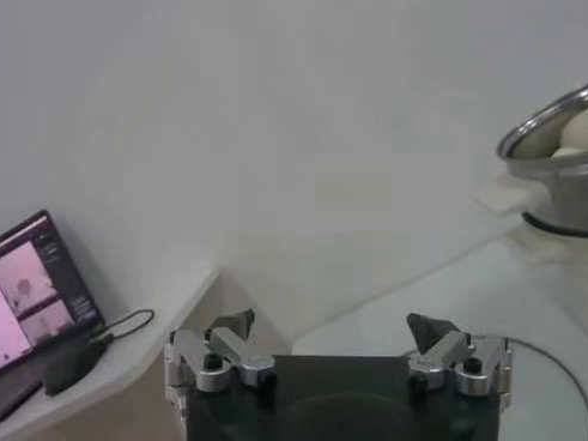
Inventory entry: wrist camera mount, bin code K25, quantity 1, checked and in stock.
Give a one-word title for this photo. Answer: Gripper
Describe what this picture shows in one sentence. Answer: An open two-fingered gripper is seen in front of a plain pale wall, with a laptop on a white ledge at the left and a metal pot-like container holding pale items at the right.
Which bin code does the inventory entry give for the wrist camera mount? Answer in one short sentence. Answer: The bin code is K25.
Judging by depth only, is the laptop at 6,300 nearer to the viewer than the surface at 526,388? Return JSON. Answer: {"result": false}
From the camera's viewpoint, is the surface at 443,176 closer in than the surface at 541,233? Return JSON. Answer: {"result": false}
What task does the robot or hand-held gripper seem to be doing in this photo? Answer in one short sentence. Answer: The gripper is held open near a white surface, but the exact task isn't clear.
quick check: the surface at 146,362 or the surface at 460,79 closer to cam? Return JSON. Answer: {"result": "surface at 146,362"}
